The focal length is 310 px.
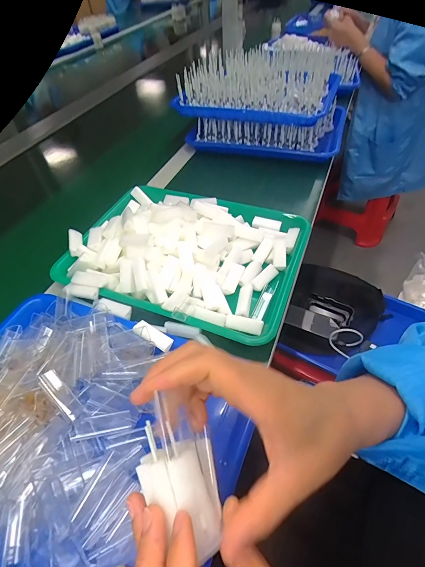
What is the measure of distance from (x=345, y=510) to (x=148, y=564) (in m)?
0.241

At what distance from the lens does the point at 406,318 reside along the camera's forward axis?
2.298 ft

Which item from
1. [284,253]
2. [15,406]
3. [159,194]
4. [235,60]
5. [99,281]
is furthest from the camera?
[235,60]

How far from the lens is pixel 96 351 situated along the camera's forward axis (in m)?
0.358

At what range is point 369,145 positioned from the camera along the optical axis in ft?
4.058

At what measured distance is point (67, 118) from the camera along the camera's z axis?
1.234 metres

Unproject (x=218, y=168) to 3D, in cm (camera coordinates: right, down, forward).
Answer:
(1.4, -27.5, 74.7)

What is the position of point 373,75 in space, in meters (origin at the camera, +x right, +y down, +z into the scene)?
(0.572, -0.740, 1.113)

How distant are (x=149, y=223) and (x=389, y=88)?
1.096 meters

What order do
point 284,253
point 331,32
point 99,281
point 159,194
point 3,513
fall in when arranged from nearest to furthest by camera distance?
1. point 3,513
2. point 99,281
3. point 284,253
4. point 159,194
5. point 331,32

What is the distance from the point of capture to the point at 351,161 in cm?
129.3

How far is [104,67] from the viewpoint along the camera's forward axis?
1.702 metres

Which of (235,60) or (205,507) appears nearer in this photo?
(205,507)

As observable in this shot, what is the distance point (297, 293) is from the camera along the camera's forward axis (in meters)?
0.748

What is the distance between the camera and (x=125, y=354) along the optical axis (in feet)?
1.188

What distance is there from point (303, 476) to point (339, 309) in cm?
58.2

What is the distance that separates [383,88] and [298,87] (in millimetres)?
691

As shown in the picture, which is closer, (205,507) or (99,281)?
(205,507)

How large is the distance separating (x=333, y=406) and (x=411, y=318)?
60.8 centimetres

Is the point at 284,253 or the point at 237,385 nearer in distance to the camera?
the point at 237,385

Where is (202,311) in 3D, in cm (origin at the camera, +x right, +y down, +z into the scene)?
(-1.3, 3.6, 39.7)

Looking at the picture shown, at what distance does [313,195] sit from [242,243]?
0.806ft

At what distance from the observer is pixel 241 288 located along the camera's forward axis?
1.410ft
